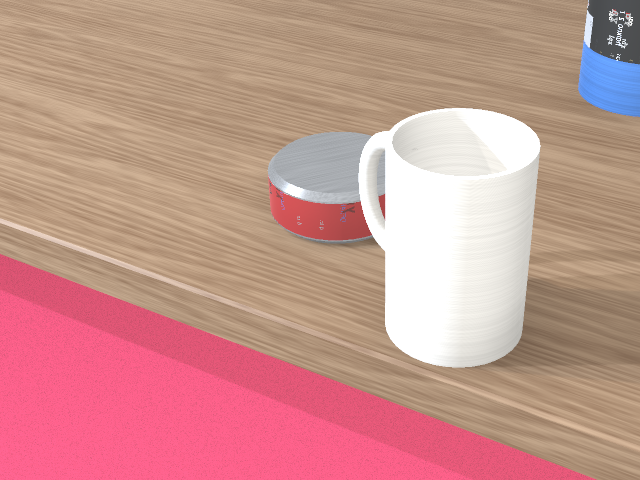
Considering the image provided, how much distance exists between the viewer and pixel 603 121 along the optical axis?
2.345 ft

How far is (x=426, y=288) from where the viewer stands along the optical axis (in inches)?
18.74

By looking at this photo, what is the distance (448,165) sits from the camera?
512 millimetres

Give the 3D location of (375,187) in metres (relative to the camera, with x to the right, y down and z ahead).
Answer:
(0.030, -0.028, 0.539)

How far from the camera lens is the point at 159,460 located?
160.6 centimetres

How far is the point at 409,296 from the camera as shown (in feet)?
1.595

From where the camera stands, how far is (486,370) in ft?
1.621

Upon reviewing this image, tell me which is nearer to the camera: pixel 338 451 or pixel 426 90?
pixel 426 90

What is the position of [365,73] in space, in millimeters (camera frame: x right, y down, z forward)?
(36, -133, 799)

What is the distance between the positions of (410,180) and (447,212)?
22 mm

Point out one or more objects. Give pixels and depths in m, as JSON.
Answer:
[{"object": "mug", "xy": [454, 231], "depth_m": 0.453}]

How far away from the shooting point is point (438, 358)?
49.6 centimetres

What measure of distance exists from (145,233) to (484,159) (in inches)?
8.66

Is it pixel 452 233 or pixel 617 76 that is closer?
pixel 452 233

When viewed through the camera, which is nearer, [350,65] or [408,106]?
[408,106]

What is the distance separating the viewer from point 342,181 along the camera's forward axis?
585 mm

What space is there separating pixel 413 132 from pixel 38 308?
62.81 inches

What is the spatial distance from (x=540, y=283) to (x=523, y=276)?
0.071m
